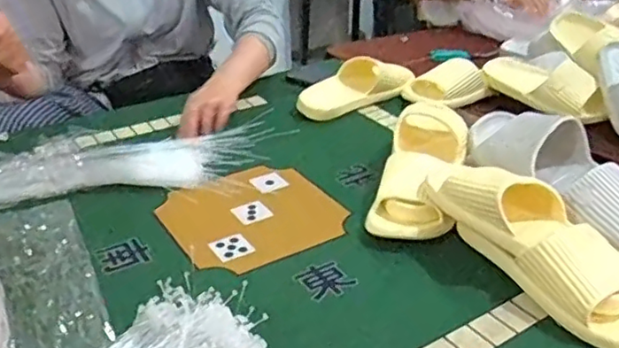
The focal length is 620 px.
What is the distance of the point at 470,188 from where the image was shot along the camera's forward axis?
680 millimetres

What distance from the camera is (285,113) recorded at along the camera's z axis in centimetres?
110.0

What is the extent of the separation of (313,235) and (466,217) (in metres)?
0.191

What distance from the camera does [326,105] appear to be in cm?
109.7

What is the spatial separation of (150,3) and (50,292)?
0.805 meters

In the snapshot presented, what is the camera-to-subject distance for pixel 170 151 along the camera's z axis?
939mm

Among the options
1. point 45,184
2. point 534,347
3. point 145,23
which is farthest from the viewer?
point 145,23

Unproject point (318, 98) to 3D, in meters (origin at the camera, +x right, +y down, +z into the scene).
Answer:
(0.016, -0.133, 1.096)

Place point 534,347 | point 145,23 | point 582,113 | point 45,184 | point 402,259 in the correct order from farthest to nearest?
1. point 145,23
2. point 582,113
3. point 45,184
4. point 402,259
5. point 534,347

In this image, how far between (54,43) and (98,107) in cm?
16.6

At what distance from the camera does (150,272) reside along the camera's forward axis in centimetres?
71.1

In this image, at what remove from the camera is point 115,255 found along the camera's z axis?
737mm

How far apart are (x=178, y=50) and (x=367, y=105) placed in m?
0.495

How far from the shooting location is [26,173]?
0.855 meters

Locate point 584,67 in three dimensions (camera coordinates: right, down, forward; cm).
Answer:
(48.2, -18.6, 107.8)

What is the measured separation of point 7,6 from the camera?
1.298 meters

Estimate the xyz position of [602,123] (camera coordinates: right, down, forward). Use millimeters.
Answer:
(482, -83, 1007)

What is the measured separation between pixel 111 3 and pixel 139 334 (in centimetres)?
88.5

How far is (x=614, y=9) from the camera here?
54.15 inches

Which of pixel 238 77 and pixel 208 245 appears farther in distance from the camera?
pixel 238 77

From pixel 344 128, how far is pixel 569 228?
17.74 inches

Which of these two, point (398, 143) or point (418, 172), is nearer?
point (418, 172)

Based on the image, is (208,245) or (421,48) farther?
(421,48)
